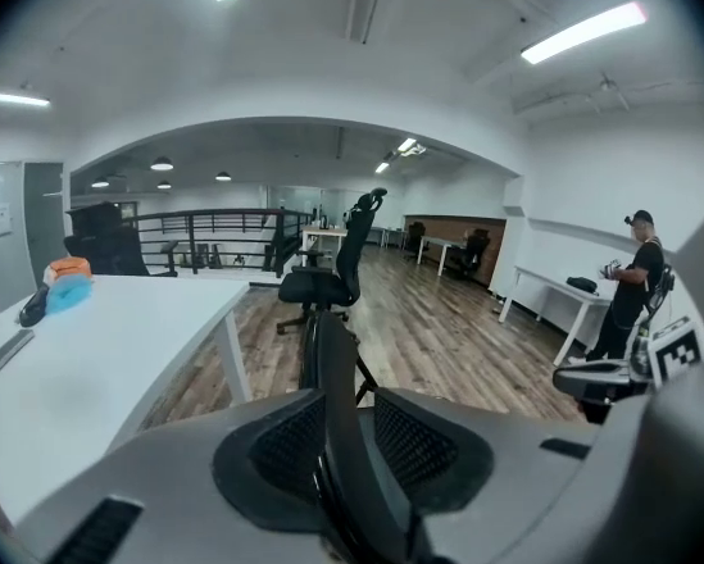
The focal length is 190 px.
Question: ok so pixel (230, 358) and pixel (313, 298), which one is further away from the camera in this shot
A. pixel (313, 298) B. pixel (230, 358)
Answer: A

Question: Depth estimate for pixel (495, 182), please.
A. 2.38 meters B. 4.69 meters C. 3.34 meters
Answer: C

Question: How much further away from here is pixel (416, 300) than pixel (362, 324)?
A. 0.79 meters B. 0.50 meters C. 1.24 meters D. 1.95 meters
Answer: A

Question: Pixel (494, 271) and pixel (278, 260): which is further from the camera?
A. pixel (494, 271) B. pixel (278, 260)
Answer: A

